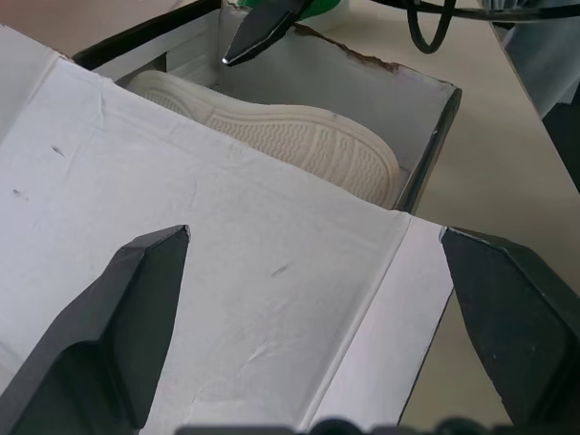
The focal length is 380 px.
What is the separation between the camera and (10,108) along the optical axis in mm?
159

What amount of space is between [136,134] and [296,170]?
0.224ft

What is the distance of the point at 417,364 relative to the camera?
0.115m

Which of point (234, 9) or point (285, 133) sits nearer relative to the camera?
point (285, 133)

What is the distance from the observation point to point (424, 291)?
123mm

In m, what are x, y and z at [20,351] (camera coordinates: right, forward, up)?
(-0.095, 0.130, -0.047)

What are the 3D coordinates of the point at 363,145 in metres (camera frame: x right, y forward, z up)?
(0.036, 0.184, 0.035)

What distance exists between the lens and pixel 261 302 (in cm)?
12.9

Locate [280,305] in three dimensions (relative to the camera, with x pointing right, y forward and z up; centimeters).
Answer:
(-0.3, 12.9, -3.0)

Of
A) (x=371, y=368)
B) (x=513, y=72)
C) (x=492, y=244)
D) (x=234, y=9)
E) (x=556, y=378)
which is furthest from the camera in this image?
(x=513, y=72)

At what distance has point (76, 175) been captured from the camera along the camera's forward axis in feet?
0.501

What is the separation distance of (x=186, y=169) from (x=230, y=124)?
0.047 meters

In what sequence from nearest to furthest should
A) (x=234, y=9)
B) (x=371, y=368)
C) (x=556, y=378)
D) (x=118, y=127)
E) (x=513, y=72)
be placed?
(x=556, y=378), (x=371, y=368), (x=118, y=127), (x=234, y=9), (x=513, y=72)

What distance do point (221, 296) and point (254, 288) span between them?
12 mm

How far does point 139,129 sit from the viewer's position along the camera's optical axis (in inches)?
6.10

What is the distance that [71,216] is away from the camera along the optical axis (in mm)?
148

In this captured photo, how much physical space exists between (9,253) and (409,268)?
0.151 m

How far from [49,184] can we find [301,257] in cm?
10.8

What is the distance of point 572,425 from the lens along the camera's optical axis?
0.200 ft

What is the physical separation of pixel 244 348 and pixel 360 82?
0.182m

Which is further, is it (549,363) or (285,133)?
(285,133)

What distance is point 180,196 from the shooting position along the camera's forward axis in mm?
146

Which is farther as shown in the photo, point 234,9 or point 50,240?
point 234,9
